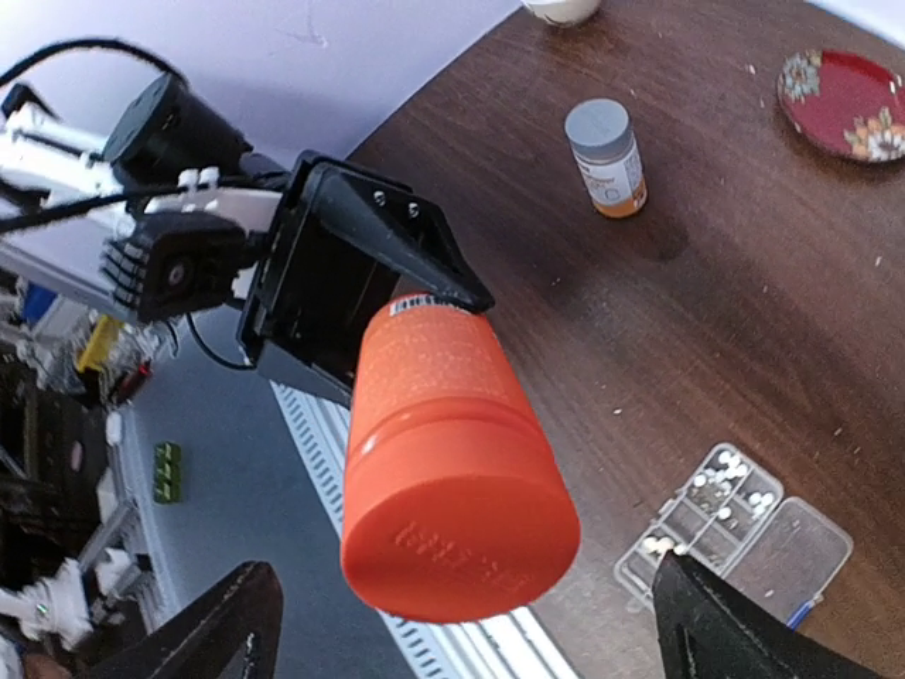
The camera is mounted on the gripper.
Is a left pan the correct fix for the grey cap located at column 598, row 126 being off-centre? No.
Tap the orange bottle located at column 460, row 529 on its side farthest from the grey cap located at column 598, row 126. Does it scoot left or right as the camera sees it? Right.
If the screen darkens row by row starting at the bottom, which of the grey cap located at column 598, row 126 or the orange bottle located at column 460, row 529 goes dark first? The orange bottle.
